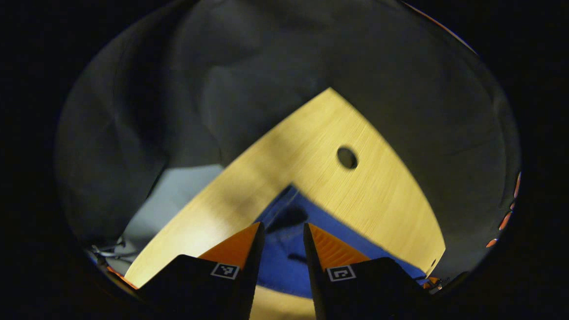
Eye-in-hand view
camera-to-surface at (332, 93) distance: 41 centimeters
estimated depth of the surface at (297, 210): 25 centimeters
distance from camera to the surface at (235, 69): 39 centimeters
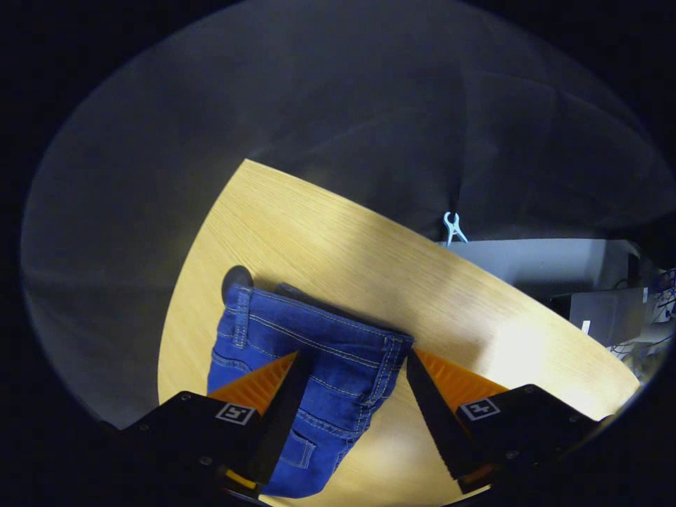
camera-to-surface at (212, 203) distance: 28 centimeters
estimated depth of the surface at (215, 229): 28 centimeters
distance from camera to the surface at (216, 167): 25 centimeters
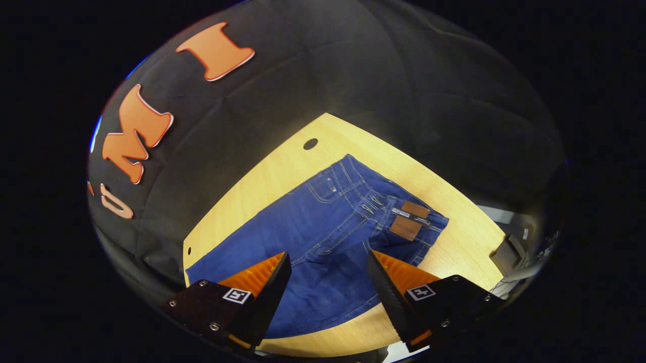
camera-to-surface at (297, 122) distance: 55 centimeters
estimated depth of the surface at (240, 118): 42 centimeters
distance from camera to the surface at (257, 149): 55 centimeters
